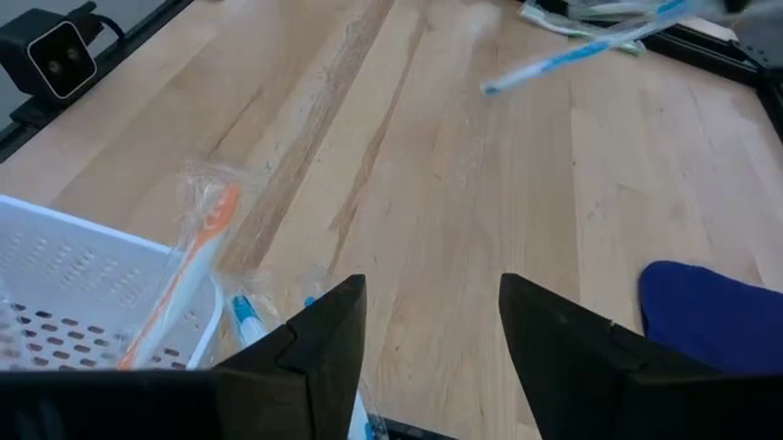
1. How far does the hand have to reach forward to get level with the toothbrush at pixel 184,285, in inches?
about 1.7 in
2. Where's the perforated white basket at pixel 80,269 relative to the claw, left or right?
left
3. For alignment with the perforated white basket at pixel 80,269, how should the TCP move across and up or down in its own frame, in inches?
left: 6.4 in, down: 1.3 in
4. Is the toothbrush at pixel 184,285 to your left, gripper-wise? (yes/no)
yes
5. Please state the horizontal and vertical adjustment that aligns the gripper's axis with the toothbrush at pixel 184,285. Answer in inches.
left: 3.7 in, down: 0.9 in
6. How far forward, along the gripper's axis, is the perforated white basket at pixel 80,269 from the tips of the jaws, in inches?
about 2.8 in
